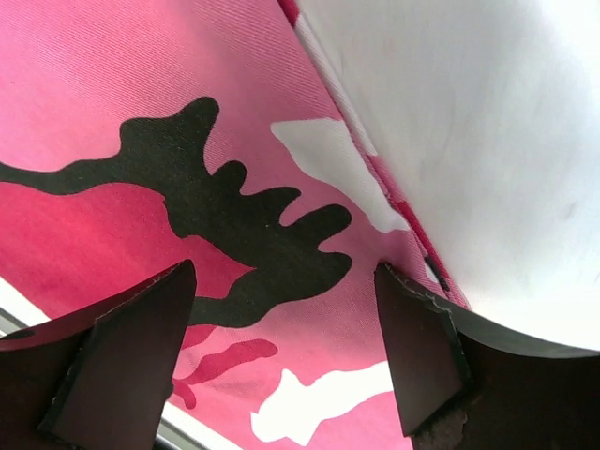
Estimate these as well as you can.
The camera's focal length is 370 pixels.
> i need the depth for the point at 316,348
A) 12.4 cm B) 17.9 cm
B
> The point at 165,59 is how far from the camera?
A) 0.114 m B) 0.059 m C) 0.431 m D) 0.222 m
A
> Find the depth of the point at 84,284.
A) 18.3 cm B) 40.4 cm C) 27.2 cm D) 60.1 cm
A
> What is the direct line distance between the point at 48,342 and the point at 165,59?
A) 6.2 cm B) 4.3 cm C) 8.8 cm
C
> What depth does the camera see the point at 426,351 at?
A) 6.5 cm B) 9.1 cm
B
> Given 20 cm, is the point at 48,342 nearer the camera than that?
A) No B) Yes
B
